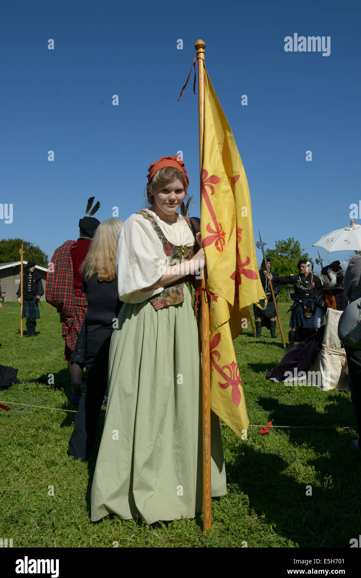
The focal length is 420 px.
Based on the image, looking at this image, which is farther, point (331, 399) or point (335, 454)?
point (331, 399)

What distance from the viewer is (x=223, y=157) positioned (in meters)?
2.59

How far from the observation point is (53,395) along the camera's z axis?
18.2 ft

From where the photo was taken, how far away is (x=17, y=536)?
2.44 meters

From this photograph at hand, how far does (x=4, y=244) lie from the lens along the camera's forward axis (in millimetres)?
65404

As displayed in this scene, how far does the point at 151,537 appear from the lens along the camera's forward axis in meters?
2.39

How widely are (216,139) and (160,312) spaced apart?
3.56 ft

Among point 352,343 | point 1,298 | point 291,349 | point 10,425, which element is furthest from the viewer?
point 1,298

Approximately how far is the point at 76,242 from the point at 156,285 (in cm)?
248

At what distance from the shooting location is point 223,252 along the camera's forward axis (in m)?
2.37

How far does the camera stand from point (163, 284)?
2.49 meters

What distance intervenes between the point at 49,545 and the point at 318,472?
2.09 m

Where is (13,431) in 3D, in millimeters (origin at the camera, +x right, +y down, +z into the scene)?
(-1677, 1437, 4187)

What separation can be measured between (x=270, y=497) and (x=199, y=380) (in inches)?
41.9

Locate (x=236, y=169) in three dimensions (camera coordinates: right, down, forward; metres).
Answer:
(0.34, -0.72, 2.50)

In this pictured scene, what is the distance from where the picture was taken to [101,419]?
4.56 m

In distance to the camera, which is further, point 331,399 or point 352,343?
point 331,399

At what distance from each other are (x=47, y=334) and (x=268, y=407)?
936cm

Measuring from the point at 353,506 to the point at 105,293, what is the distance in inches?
96.9

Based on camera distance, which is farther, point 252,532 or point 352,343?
point 352,343

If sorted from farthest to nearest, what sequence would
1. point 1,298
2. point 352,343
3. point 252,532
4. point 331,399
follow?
point 1,298, point 331,399, point 352,343, point 252,532

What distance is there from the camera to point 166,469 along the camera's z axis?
2.57 metres

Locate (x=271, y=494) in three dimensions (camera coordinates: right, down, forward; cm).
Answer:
(64, 146, 295)
